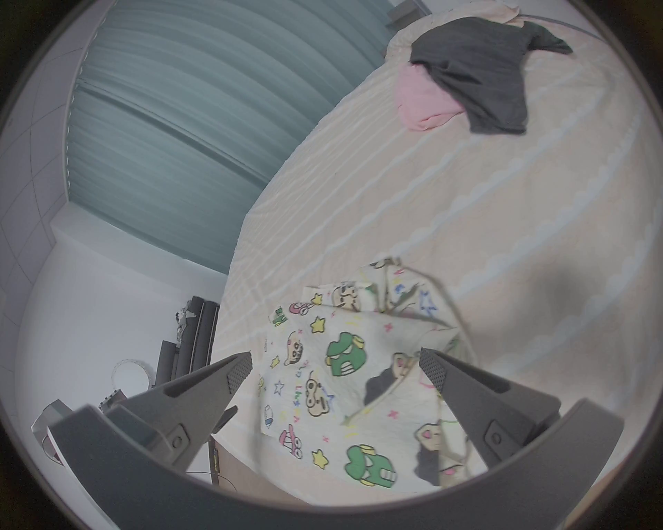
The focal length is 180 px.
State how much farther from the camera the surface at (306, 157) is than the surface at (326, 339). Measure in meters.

0.499 m

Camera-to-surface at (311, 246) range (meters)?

0.361 m

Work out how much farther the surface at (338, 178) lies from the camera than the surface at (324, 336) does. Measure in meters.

0.195 m

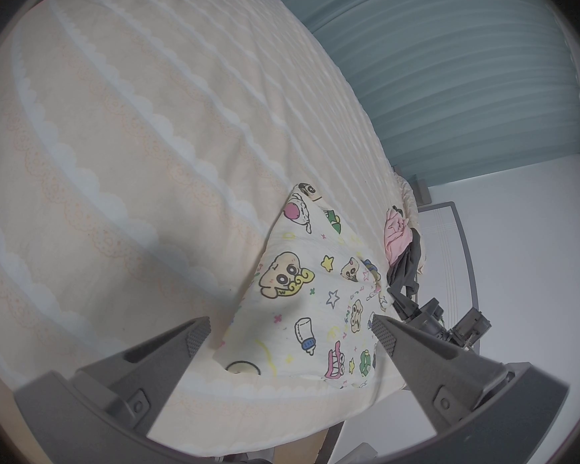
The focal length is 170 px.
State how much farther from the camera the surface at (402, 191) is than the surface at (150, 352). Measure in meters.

1.122 m

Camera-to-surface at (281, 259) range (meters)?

0.156 m

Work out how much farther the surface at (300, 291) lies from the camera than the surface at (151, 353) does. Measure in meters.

0.107 m

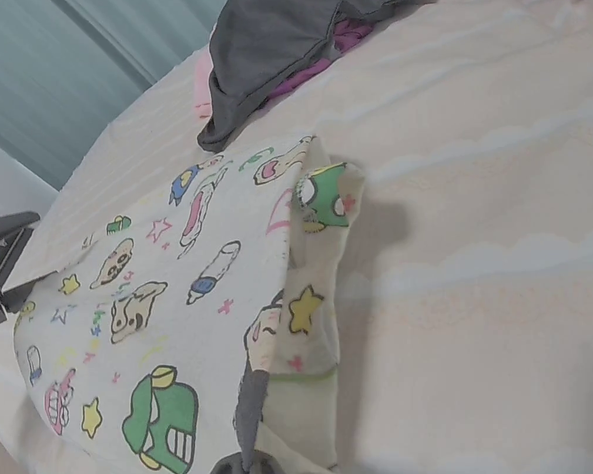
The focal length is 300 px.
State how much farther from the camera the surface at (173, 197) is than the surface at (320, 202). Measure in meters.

0.099 m

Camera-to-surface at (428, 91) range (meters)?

0.201 m

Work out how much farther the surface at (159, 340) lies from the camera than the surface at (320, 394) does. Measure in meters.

0.027 m

